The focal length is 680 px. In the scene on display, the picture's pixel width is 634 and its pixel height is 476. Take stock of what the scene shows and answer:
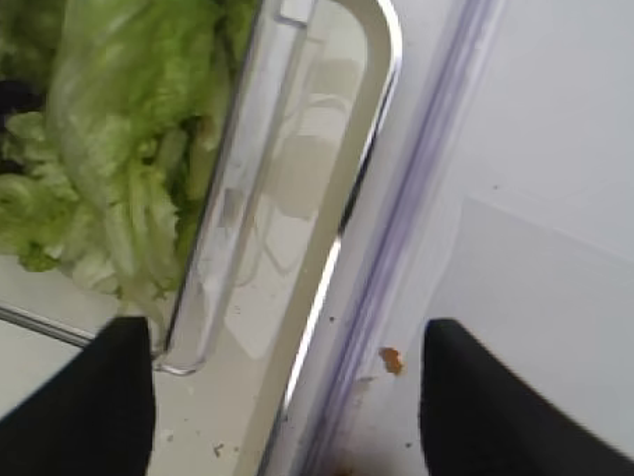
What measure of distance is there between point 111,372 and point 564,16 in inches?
7.65

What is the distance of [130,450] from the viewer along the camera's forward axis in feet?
0.352

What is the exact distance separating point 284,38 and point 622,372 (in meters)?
0.168

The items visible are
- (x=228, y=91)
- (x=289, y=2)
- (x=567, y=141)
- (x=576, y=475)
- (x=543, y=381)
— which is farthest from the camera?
(x=543, y=381)

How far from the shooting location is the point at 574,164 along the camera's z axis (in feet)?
0.779

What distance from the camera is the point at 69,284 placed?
0.864ft

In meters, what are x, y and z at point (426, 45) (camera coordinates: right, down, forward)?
(0.038, -0.066, 0.232)

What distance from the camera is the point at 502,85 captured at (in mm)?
233

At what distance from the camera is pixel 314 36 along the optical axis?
23.3 cm

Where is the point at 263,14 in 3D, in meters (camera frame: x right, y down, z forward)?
(-0.015, -0.063, 0.187)

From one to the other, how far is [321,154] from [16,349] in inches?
5.70

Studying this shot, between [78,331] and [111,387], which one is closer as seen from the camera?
[111,387]

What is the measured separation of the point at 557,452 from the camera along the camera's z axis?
0.080 meters

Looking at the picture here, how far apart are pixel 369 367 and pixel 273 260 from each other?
0.054 metres

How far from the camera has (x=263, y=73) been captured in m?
0.193

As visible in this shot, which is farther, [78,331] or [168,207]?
[78,331]

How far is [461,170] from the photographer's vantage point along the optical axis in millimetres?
241

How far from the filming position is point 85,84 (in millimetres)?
196

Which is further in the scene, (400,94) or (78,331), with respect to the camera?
(78,331)

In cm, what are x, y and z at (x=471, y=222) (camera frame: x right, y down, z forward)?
(5.5, -0.6, 24.5)

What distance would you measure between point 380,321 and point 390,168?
0.189 feet

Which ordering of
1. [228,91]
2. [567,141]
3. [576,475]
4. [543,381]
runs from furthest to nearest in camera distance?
[543,381]
[567,141]
[228,91]
[576,475]

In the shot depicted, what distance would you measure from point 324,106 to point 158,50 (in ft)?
0.216
